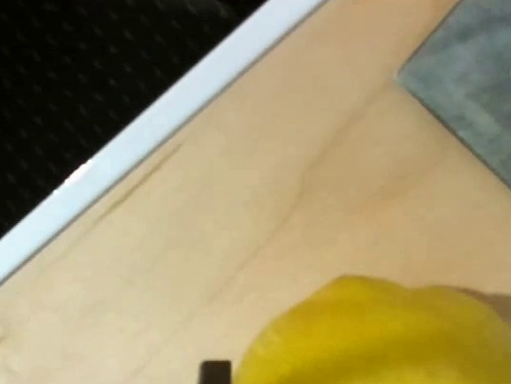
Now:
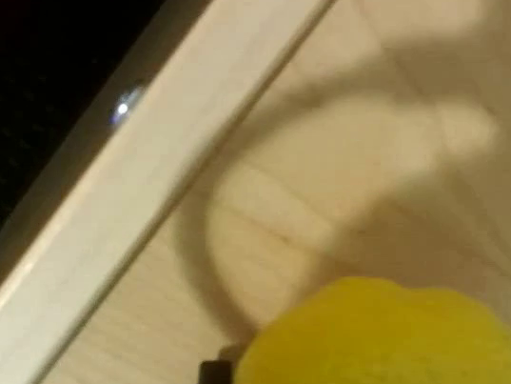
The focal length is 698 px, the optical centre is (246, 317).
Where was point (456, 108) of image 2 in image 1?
out of view
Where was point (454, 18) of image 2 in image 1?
out of view
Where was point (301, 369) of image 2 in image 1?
moved
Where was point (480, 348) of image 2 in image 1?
moved
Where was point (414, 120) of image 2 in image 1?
out of view
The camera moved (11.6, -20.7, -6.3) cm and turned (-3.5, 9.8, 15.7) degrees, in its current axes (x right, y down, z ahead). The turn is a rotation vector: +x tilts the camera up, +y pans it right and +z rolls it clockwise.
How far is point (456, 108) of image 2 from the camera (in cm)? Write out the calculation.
Match in image 1: out of view, so can't triangulate
Depth by eye ≈ 15.3 cm
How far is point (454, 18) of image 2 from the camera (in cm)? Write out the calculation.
Match in image 1: out of view, so can't triangulate
Depth by eye ≈ 14.7 cm
